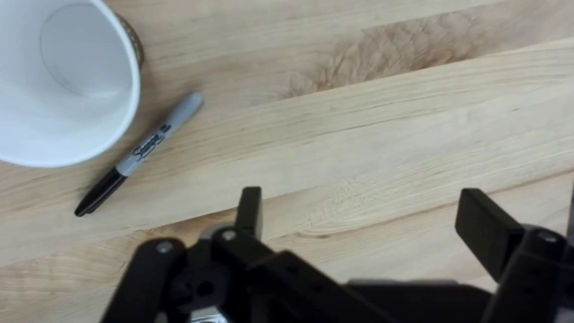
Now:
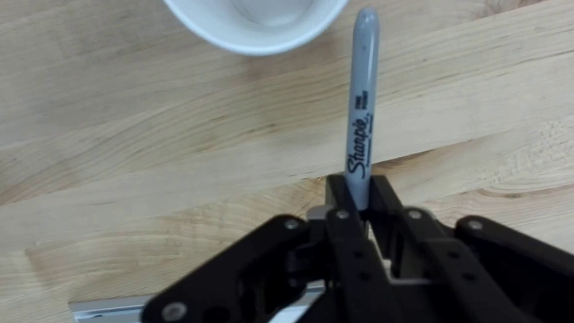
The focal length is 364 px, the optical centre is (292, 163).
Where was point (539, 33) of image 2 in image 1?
[334, 112]
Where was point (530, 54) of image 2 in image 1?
[328, 127]
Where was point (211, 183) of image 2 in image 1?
[38, 238]
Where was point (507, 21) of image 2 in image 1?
[309, 101]
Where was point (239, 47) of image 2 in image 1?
[17, 162]
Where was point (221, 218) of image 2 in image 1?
[51, 270]
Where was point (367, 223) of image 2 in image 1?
moved
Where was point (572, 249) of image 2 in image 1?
[370, 274]
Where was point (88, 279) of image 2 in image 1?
out of view
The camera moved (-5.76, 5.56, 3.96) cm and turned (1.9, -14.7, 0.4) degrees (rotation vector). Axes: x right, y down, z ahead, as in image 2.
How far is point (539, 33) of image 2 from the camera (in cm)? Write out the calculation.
In image 1: (334, 112)
Lens distortion: small
Corrected for the turn = (334, 112) rotated by (-1.9, 14.7, -0.4) degrees = (433, 121)
Shift in x = 433 - 539 = -106 px
Pixels from centre = 433 - 292 = 141 px
Depth = (focal length * move right - pixels from centre * move ahead) / shift = (364 * (-5.76) - 141 * 3.96) / (-106) = (-2096.64 - 558.36) / (-106) = -2655 / (-106) = 25.0 cm
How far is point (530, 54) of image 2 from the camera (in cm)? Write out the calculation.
In image 1: (328, 127)
Lens distortion: small
Corrected for the turn = (328, 127) rotated by (-1.9, 14.7, -0.4) degrees = (427, 137)
Shift in x = 427 - 530 = -103 px
Pixels from centre = 427 - 292 = 135 px
Depth = (focal length * move right - pixels from centre * move ahead) / shift = (364 * (-5.76) - 135 * 3.96) / (-103) = (-2096.64 - 534.6) / (-103) = -2631.24 / (-103) = 25.5 cm
